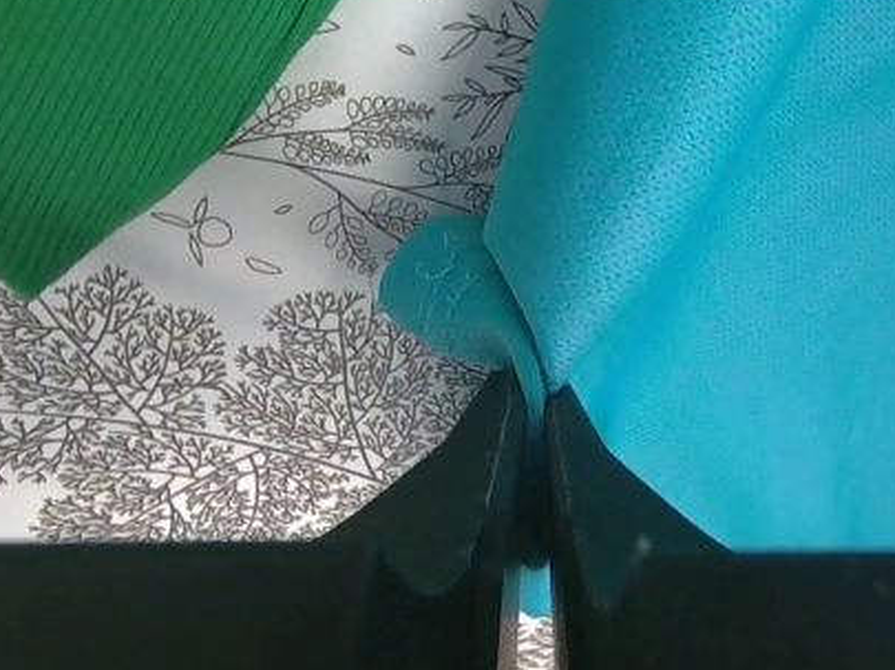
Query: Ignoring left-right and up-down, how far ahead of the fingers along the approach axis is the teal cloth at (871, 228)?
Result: 5.7 cm
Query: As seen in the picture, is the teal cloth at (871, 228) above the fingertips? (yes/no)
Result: yes
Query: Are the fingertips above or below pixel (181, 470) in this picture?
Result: above
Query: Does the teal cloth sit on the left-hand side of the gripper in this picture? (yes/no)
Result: no
